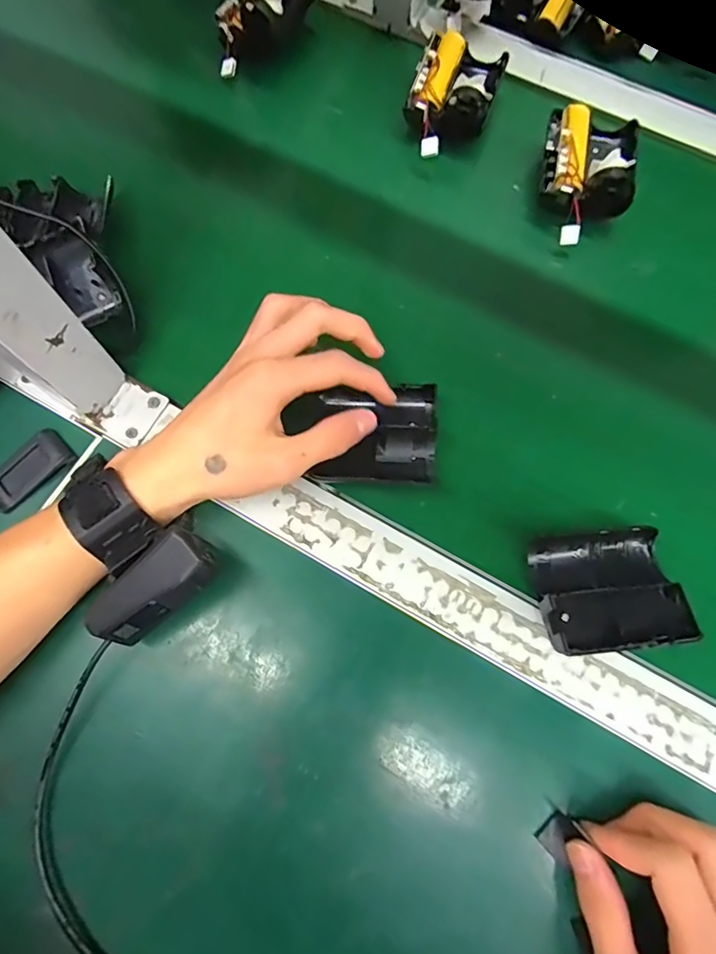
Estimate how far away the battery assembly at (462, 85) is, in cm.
41.2
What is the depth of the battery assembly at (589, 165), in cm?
39.0
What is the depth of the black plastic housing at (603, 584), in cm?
29.7
